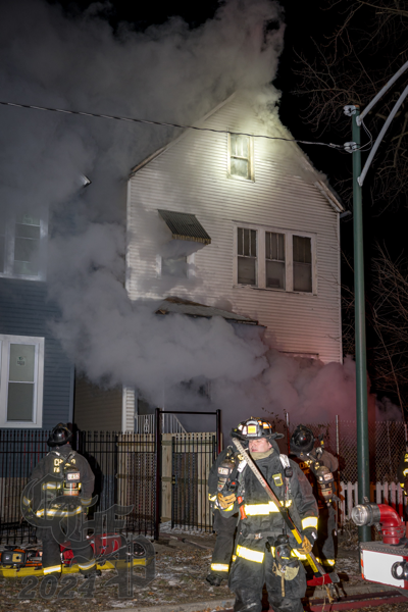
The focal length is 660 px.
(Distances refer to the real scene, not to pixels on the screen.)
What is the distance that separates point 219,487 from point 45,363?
9.22m

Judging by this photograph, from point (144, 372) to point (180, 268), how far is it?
2.87 m

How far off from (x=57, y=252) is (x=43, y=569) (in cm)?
794

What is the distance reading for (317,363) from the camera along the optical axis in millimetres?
16641

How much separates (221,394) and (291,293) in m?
3.87

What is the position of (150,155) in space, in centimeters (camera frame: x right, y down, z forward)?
(-125, -351, 1529)

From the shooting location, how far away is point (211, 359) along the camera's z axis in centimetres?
1388

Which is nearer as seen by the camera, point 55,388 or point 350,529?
point 350,529

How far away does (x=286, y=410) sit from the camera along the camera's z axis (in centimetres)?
1459

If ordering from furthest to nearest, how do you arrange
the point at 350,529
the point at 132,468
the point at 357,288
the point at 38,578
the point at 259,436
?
the point at 132,468 → the point at 350,529 → the point at 357,288 → the point at 38,578 → the point at 259,436

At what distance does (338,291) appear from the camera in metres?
17.5

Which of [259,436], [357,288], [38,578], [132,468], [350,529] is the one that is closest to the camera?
[259,436]

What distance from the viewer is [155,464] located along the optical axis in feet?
32.7

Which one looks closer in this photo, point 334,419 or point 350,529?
point 350,529

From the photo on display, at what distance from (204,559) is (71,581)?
6.90ft

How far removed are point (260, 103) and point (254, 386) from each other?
7.37m

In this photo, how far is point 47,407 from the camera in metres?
13.6

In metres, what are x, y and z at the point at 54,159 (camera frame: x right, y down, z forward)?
(-3.13, -3.07, 13.75)

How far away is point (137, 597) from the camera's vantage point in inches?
267

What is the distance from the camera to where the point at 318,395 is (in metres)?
15.2

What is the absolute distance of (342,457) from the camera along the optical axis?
12.3m

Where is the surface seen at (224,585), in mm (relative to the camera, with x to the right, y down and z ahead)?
(232, 3107, 7281)
